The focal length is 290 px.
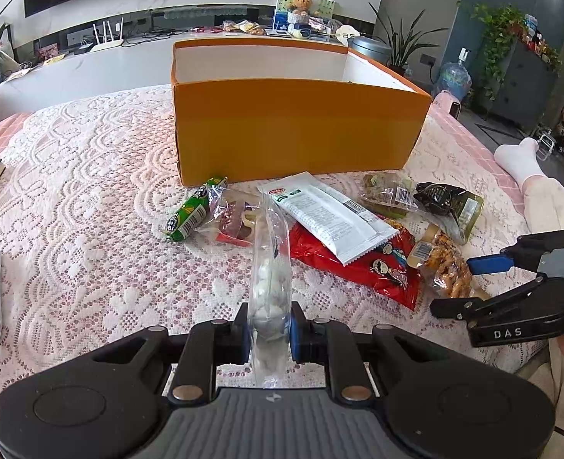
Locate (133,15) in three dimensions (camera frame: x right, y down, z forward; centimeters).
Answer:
(-88.5, -132.1, 120.6)

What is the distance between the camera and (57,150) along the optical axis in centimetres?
31.5

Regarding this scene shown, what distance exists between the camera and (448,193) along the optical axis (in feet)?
1.014

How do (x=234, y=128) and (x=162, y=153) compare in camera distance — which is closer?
(x=234, y=128)

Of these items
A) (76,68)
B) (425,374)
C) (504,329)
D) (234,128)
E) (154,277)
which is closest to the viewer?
(425,374)

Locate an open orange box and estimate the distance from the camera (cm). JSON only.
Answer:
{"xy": [291, 130], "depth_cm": 27.2}

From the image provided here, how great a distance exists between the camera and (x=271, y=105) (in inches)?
9.65

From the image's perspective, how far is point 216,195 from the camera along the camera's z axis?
0.241 meters

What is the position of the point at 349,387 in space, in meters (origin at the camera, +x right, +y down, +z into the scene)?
(0.017, 0.038, 0.061)

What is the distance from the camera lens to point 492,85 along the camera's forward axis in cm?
192.1

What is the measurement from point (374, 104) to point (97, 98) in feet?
1.644

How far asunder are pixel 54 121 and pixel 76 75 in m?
1.302

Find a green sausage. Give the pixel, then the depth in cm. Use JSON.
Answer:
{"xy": [191, 215], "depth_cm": 23.7}

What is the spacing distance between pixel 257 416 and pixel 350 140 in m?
0.300

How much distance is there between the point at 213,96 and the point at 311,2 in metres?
1.800

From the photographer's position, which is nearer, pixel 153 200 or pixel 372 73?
pixel 153 200

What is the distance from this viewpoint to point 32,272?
0.191 m

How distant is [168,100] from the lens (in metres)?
0.432

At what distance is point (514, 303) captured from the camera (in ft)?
0.483
